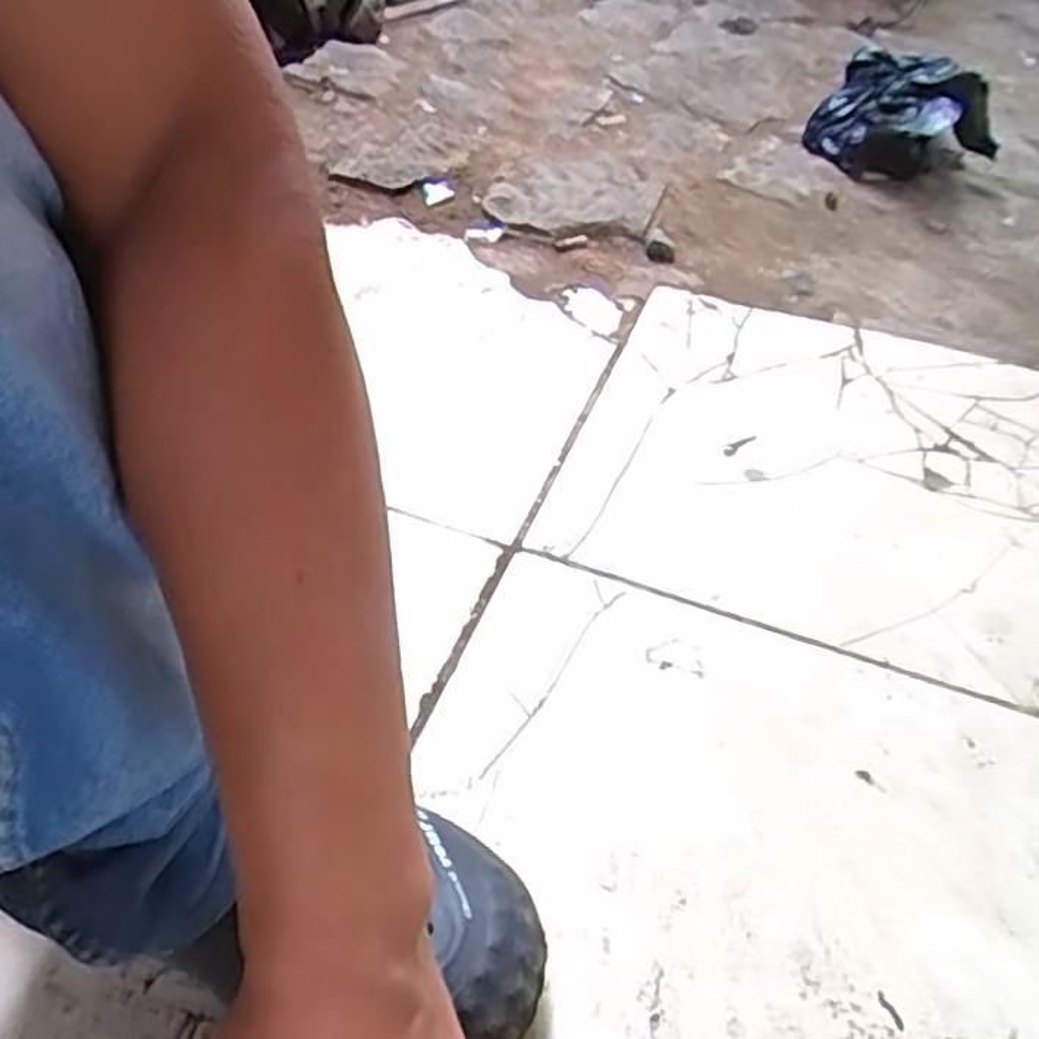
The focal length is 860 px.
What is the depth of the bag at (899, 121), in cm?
92.3
